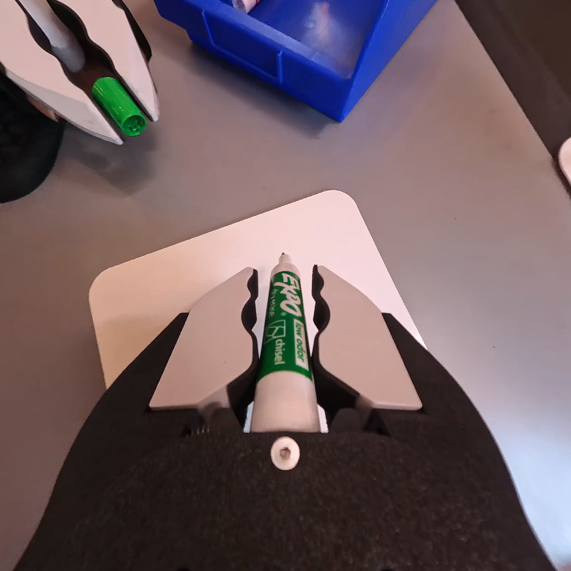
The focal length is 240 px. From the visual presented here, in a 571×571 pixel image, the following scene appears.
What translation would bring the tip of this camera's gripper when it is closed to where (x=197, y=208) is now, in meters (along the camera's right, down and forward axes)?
(-0.077, -0.059, 0.064)

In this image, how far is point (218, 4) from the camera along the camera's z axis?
191 millimetres

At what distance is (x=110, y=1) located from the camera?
0.14 m

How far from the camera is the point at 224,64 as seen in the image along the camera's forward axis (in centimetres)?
24.4

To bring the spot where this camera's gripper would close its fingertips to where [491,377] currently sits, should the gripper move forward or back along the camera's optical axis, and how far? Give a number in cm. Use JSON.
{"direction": "forward", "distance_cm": 3.1}

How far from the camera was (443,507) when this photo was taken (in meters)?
0.04

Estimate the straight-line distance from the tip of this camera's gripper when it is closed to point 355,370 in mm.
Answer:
83

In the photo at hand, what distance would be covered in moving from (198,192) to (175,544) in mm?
221

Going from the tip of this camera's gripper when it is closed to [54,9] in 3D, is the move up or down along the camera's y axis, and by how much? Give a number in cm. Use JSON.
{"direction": "up", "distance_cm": 14.9}

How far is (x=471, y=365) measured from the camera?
177 mm

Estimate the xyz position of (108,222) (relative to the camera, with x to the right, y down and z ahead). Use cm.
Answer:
(-15.2, -5.4, 20.6)

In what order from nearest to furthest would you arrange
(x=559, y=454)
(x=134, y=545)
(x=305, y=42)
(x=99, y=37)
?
(x=134, y=545)
(x=99, y=37)
(x=559, y=454)
(x=305, y=42)

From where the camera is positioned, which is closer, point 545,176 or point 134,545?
point 134,545

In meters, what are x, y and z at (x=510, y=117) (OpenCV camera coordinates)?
(0.211, -0.158, 0.225)

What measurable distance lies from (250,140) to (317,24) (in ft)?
0.51

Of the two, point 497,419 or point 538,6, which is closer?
point 497,419

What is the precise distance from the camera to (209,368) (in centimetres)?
7.2

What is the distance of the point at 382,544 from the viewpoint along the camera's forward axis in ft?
0.13

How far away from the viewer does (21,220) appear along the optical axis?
20.7 cm

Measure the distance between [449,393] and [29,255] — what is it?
297 mm

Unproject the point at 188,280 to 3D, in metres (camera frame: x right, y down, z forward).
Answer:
(-0.078, -0.004, 0.192)

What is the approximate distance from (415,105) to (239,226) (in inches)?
8.13

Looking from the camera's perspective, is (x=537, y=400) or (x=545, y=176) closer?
(x=537, y=400)

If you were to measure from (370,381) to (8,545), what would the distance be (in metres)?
0.26

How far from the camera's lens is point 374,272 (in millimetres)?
192

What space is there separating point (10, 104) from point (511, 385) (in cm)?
47.1

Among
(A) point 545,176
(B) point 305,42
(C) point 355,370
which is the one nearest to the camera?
(C) point 355,370
